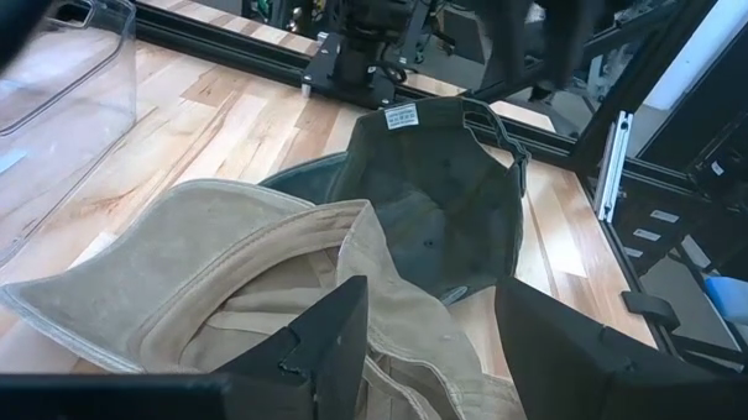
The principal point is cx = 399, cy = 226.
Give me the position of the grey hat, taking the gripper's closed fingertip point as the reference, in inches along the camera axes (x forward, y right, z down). [12.0, 0.3, -3.2]
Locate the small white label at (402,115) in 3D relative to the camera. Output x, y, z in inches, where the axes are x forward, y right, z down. [15.5, 0.2, -4.3]
